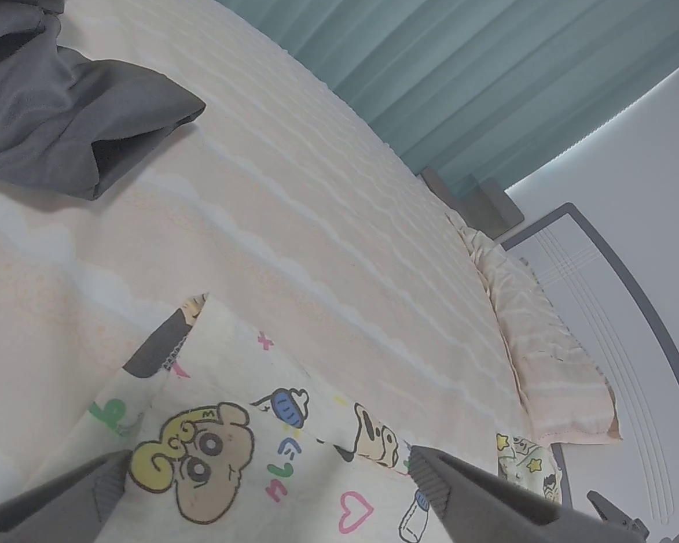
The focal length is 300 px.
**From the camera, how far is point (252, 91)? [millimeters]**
about 340 mm

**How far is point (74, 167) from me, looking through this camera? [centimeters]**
about 8.3 cm

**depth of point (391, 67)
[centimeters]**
about 107.4 cm

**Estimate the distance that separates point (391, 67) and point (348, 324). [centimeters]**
about 121.9 cm

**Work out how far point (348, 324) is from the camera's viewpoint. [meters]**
about 0.202 m

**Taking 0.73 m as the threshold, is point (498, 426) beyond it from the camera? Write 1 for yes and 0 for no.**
0

